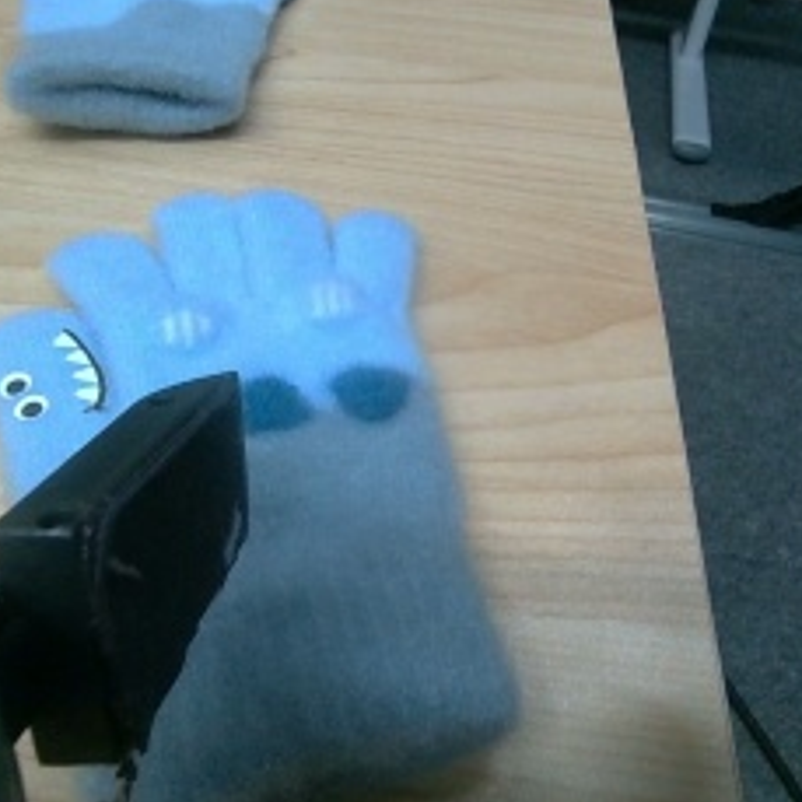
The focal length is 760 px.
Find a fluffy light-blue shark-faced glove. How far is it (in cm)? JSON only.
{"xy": [141, 43], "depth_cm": 19.9}
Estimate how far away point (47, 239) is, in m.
0.171
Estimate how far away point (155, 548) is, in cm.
7.0
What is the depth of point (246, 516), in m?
0.103
